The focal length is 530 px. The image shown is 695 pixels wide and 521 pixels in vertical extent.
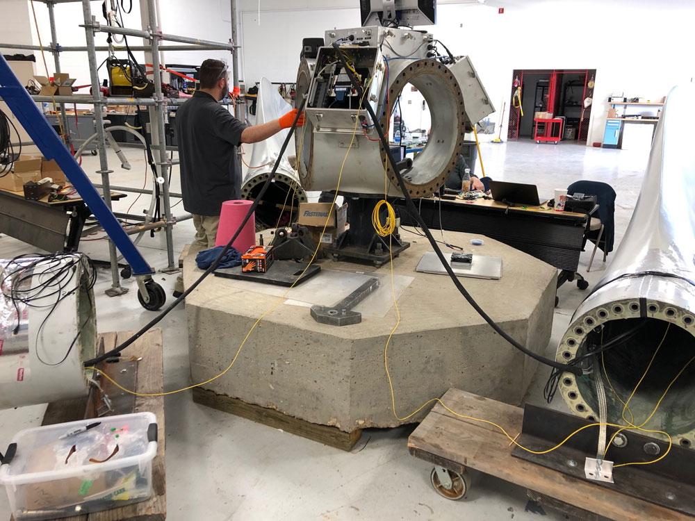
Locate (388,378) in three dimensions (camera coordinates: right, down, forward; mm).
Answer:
(176, 509, 2305)

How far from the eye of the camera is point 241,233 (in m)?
3.16

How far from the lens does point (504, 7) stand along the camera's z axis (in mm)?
14086

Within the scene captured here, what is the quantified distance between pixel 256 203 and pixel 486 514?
1660 millimetres

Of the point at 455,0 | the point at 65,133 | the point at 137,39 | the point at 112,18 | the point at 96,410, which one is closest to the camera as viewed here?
the point at 96,410

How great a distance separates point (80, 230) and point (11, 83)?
2179mm

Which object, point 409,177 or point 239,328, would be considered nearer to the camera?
point 239,328

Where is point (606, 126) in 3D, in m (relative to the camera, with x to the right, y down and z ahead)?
(6.62, -3.42, 13.64)

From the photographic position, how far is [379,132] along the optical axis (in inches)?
91.6

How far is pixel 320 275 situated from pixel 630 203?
5828mm

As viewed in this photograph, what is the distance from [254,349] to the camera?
2.41 m

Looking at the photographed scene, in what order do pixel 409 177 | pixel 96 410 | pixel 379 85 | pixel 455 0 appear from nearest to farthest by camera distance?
1. pixel 96 410
2. pixel 379 85
3. pixel 409 177
4. pixel 455 0

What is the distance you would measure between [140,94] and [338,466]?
3.12m

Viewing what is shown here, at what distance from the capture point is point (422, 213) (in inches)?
182

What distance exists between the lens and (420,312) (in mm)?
2461

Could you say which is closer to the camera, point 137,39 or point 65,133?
point 65,133

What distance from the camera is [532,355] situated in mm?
2080

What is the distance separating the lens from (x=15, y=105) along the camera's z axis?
2311 millimetres

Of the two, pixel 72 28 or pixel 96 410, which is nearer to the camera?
pixel 96 410

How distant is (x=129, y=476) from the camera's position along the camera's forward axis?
1719 mm

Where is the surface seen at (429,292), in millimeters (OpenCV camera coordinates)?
(420, 161, 2723)

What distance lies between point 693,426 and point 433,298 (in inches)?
46.5

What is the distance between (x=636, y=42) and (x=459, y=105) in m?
12.7
